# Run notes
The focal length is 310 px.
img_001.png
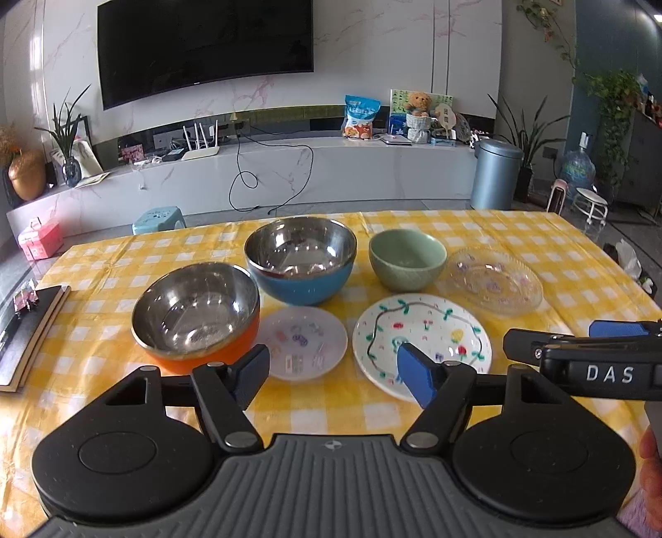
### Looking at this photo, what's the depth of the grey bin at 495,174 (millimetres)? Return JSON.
{"estimate_mm": 1366}

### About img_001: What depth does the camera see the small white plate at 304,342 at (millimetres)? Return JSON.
{"estimate_mm": 309}

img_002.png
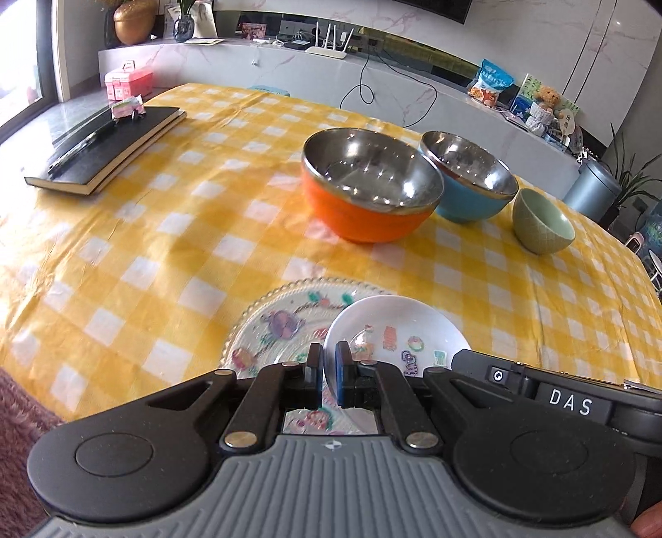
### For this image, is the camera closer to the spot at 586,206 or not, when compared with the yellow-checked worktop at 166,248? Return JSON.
{"estimate": false}

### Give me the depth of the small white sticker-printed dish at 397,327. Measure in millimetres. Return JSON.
{"estimate_mm": 182}

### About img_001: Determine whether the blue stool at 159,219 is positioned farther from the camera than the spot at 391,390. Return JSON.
{"estimate": true}

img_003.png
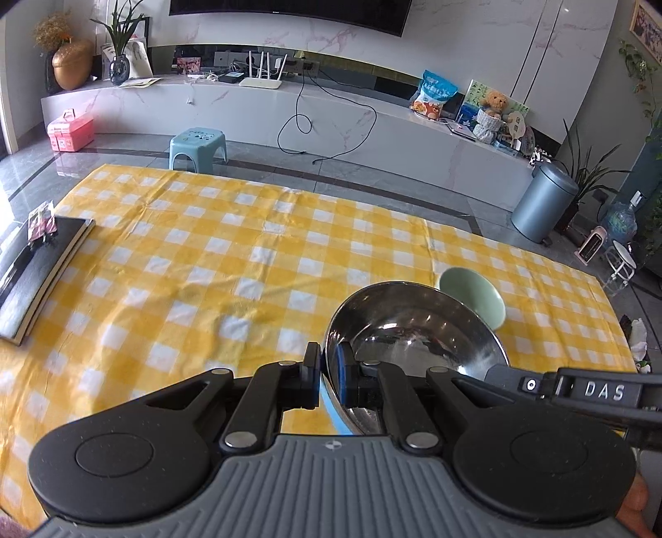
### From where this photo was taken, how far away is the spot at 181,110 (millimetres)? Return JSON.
{"estimate_mm": 1265}

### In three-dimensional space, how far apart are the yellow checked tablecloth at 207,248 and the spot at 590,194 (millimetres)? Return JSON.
{"estimate_mm": 2446}

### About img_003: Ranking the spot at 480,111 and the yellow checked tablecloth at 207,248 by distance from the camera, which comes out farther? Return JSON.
{"estimate": "spot at 480,111"}

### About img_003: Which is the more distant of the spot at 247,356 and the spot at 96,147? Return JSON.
{"estimate": "spot at 96,147"}

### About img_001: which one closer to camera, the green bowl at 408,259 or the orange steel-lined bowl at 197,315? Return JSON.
{"estimate": "orange steel-lined bowl"}

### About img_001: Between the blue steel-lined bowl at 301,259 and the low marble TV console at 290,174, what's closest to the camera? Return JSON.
{"estimate": "blue steel-lined bowl"}

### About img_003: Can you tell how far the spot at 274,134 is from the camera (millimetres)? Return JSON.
{"estimate_mm": 1367}

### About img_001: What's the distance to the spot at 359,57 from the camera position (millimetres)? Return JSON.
{"estimate_mm": 1343}

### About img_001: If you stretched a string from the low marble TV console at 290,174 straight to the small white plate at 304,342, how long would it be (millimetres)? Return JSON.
{"estimate_mm": 1297}

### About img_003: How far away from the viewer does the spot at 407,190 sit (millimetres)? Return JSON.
{"estimate_mm": 1400}

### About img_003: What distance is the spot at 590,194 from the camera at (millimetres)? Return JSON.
{"estimate_mm": 1594}

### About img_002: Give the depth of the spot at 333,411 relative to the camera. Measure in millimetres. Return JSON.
{"estimate_mm": 157}

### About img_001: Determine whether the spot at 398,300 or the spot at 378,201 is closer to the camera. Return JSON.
{"estimate": "spot at 398,300"}

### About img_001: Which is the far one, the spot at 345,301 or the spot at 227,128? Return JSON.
{"estimate": "spot at 227,128"}

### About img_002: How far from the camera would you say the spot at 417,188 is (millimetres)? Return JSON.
{"estimate_mm": 273}

